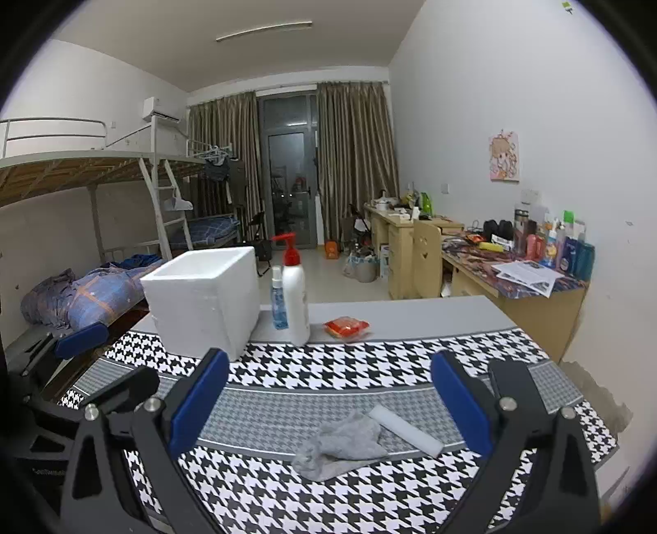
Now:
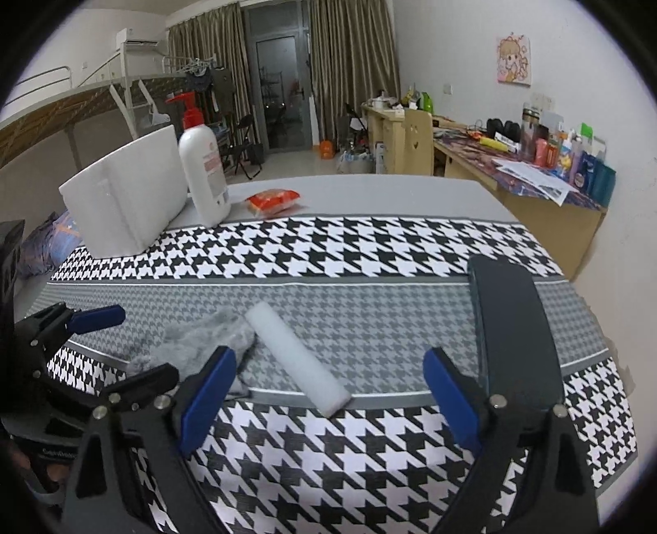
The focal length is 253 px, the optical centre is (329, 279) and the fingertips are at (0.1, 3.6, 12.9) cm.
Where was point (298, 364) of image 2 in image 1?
[413, 435]
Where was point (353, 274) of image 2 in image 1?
[423, 382]
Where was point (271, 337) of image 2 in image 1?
[391, 424]
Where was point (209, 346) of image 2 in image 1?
[356, 434]
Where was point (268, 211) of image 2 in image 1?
[348, 337]
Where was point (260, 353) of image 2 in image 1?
[385, 434]
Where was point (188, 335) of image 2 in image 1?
[340, 429]
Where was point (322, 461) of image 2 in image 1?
[437, 479]
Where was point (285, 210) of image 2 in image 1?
[360, 336]
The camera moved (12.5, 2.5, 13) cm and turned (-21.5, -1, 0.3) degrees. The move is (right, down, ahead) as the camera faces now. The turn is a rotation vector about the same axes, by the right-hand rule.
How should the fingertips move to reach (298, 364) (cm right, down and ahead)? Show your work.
Match in image 1: (413, 435)
Lens distortion: too large to triangulate
Estimated depth ≈ 16.0 cm
Right of the camera ≈ -2.0 cm
Down from the camera ≈ 5.6 cm
From the fingertips = (right, down, depth) - fingertips = (-2.0, 5.6, 16.0) - (0.1, 3.6, 12.9) = (-2.1, 2.0, 3.1) cm
If I closed now, would that point be between the fingertips? no
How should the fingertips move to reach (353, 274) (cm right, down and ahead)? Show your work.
Match in image 1: (423, 382)
Lens distortion: too large to triangulate
Estimated depth ≈ 23.5 cm
Right of the camera = (x - centre x) · depth / focal length = (353 - 329) · 23.5 / 253 = 2.2 cm
Down from the camera = (y - centre y) · depth / focal length = (274 - 279) · 23.5 / 253 = -0.5 cm
From the fingertips = (right, down, depth) - fingertips = (2.2, -0.5, 23.5) - (0.1, 3.6, 12.9) = (2.1, -4.1, 10.6) cm
If I closed now, would that point be between the fingertips? no
